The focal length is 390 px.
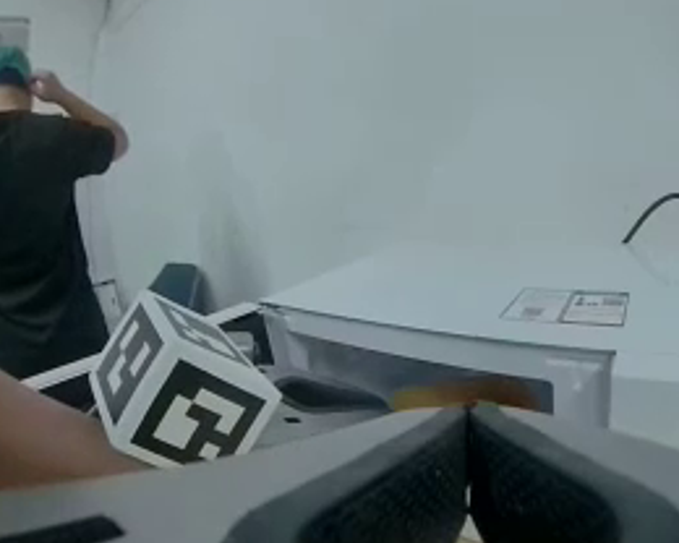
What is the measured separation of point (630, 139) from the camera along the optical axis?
53.6 centimetres

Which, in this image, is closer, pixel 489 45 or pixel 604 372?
pixel 604 372

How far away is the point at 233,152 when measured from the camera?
1333 millimetres

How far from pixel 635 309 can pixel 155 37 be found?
6.554ft

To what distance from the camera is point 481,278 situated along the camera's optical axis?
0.372 m

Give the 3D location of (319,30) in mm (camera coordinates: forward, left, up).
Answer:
(952, 85, 627)

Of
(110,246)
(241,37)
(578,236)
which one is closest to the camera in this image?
(578,236)

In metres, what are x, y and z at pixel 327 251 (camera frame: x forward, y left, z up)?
(1.142, 0.034, 0.054)

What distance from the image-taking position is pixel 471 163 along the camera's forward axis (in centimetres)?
77.0

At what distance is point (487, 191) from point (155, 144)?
1.548 meters

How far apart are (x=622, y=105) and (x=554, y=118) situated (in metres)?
0.133

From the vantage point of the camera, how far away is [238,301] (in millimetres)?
1547

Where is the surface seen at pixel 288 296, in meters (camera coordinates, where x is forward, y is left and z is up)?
(0.432, 0.053, -0.026)

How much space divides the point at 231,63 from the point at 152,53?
2.201 ft

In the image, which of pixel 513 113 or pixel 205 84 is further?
pixel 205 84

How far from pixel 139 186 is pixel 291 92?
121.9 cm

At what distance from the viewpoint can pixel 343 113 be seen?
0.968 metres

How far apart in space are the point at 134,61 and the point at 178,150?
0.641 m

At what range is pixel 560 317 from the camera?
0.836 ft

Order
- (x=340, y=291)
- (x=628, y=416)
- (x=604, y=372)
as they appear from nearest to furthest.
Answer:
(x=628, y=416)
(x=604, y=372)
(x=340, y=291)

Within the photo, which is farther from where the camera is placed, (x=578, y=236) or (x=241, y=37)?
(x=241, y=37)

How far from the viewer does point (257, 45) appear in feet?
3.719

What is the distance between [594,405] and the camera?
219 mm
